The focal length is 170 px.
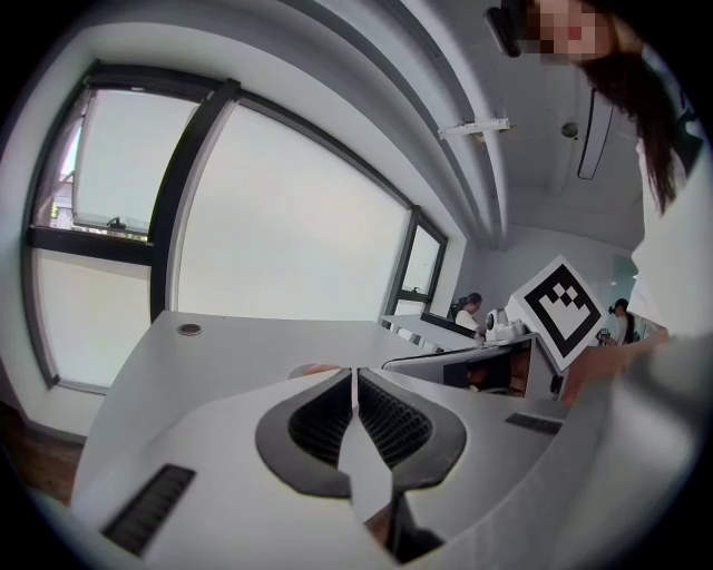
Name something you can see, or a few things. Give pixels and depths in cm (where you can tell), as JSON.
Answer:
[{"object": "people", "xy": [469, 312], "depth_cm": 180.2}, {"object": "plate", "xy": [314, 369]}]

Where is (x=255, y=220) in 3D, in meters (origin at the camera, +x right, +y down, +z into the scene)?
(-0.517, -0.334, 0.766)

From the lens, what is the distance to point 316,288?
111.7 centimetres

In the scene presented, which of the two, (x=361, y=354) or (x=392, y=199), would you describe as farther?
(x=392, y=199)

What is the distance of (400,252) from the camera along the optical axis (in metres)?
1.58

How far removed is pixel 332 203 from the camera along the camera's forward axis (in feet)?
3.38

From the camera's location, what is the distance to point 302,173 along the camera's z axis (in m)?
0.85

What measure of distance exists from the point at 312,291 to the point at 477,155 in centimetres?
153.2

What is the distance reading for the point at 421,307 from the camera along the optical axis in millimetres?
2203

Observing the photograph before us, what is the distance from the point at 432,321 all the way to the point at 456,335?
9.93 inches

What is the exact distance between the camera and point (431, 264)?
2093 millimetres

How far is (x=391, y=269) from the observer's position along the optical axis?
1603 mm

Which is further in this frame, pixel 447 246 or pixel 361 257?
pixel 447 246

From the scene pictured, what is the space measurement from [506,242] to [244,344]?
10.305ft

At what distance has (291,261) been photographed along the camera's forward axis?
3.126 feet

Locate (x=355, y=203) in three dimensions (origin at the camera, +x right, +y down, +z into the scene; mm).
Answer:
(3, -597, 1147)

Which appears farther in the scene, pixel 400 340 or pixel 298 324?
pixel 400 340

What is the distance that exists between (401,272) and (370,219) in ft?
1.90
